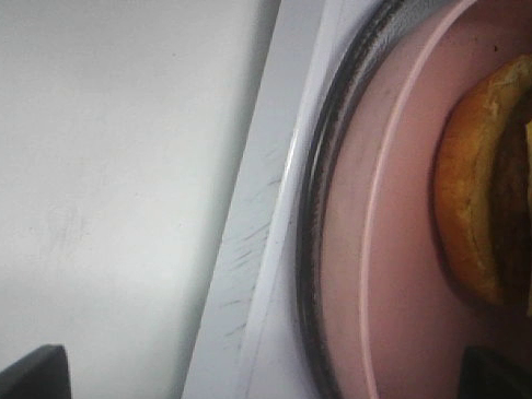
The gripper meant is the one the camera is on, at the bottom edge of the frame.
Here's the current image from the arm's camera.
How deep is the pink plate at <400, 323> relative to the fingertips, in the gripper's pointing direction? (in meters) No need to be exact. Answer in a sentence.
Projected onto the approach axis, the distance from the fingertips to the pink plate at <400, 323> comes to 0.10 m.
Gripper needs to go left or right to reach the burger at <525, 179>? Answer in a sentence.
Relative to my fingers, the burger at <525, 179> is on my right.
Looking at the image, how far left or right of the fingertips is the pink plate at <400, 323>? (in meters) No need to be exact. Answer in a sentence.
Laterally, the pink plate at <400, 323> lies away from the gripper tips by 0.06 m to the right.
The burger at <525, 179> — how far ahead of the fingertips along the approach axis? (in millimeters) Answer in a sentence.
The gripper's remaining advance to be level with the burger at <525, 179> is 95 mm.
